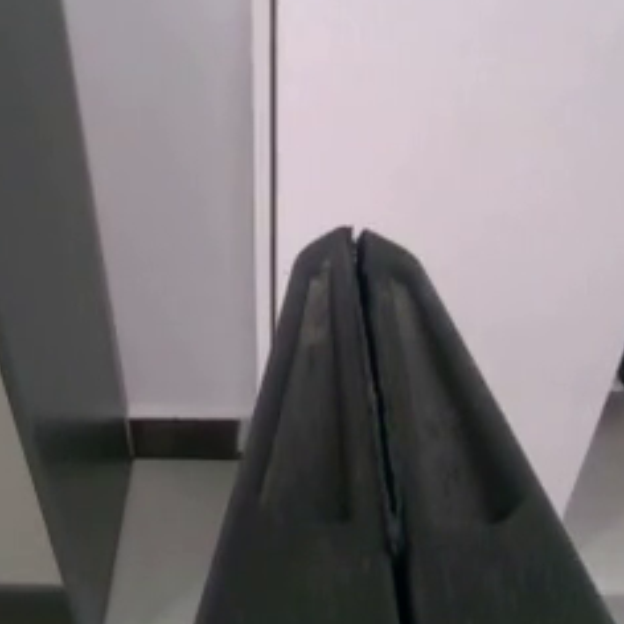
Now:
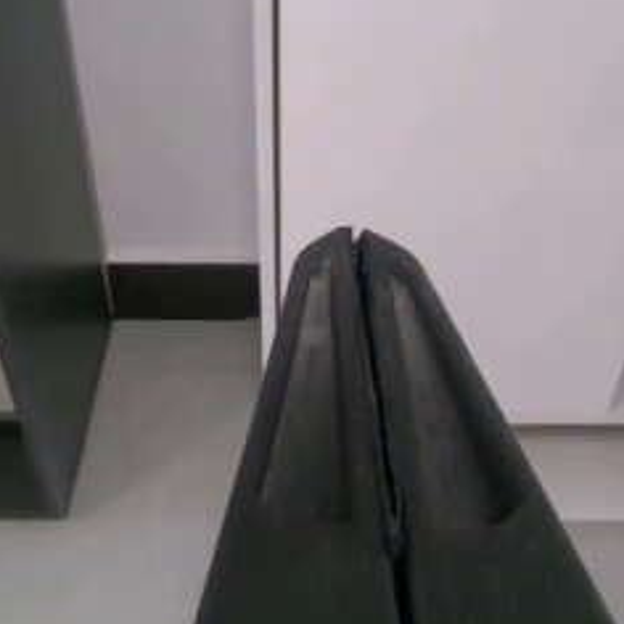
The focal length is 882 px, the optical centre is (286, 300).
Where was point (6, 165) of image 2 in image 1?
[60, 407]
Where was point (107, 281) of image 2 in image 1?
[128, 432]
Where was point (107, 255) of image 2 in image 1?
[129, 410]
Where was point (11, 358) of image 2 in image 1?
[63, 551]
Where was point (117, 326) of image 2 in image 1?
[137, 465]
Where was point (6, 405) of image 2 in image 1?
[57, 581]
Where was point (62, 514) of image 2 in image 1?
out of view
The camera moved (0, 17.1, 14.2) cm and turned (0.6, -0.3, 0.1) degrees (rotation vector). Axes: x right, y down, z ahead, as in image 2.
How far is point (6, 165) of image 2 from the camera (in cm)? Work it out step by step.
In image 1: (60, 407)
Lens distortion: small
With the camera's turn undone = (60, 407) rotated by (-0.6, 0.3, -0.1) degrees = (65, 417)
Parallax in y = 417 - 165 = 252 px
Pixels from centre = 417 - 300 = 117 px
Depth = (focal length · move down - pixels from centre · move ahead) / parallax = (882 · 17.1 - 117 · 14.2) / 252 = (15082.2 - 1661.4) / 252 = 13420.8 / 252 = 53.3 cm
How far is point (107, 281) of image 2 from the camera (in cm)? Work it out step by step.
In image 1: (128, 432)
Lens distortion: small
With the camera's turn undone = (128, 432) rotated by (-0.6, 0.3, -0.1) degrees = (133, 442)
Parallax in y = 442 - 281 = 161 px
Pixels from centre = 442 - 300 = 142 px
Depth = (focal length · move down - pixels from centre · move ahead) / parallax = (882 · 17.1 - 142 · 14.2) / 161 = (15082.2 - 2016.4) / 161 = 13065.8 / 161 = 81.2 cm
